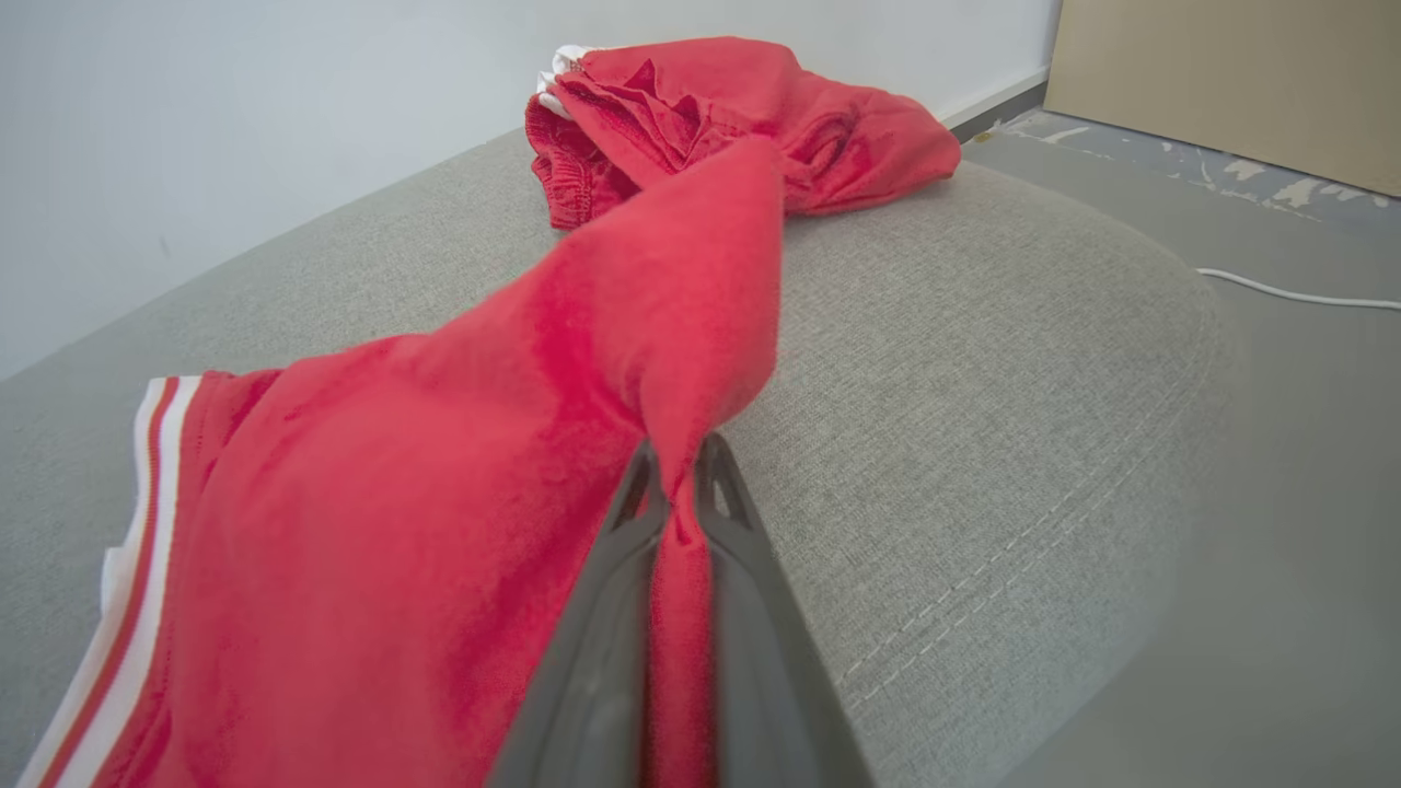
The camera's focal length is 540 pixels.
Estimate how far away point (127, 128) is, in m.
0.45
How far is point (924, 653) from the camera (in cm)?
14.0
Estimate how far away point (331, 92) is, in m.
0.51
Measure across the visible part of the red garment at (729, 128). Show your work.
Actual size: about 19.5 cm
Edge pixels: (529, 139), (932, 117)
Size in pixels = sqrt((932 - 529)^2 + (139 - 117)^2) = 404 px
